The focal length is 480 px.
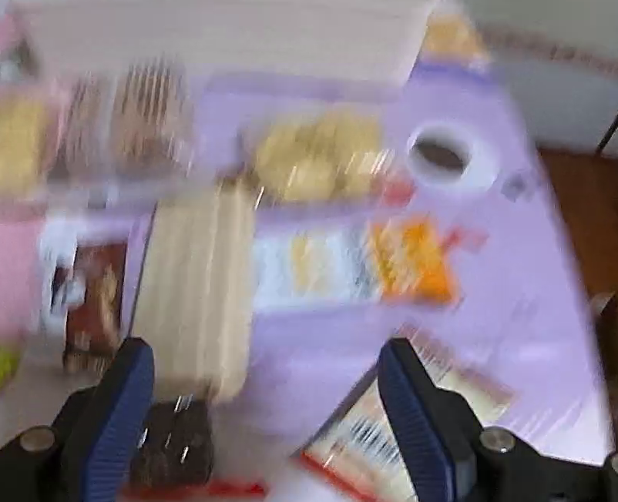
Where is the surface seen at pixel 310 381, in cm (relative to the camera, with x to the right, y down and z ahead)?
(0.2, 6.2, 22.0)

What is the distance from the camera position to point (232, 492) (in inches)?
7.39

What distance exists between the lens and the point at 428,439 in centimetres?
8.3

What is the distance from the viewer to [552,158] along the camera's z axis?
4.313 ft

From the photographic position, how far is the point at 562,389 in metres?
0.225

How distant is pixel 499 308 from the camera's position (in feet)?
0.816

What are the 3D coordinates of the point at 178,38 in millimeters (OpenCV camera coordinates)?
(-87, -145, 288)

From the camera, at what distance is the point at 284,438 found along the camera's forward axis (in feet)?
0.668

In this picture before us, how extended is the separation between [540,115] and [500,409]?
1266mm

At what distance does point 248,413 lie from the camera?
8.19 inches

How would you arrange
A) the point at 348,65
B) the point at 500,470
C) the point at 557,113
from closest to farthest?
1. the point at 500,470
2. the point at 348,65
3. the point at 557,113

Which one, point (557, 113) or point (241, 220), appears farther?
point (557, 113)

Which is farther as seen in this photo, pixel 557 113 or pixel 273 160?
pixel 557 113

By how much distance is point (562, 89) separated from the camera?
113.6 cm

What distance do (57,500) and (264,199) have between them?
21.5cm

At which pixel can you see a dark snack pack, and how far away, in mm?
(176,445), 187 mm

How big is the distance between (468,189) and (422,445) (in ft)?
0.779

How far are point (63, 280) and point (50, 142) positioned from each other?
0.102 metres
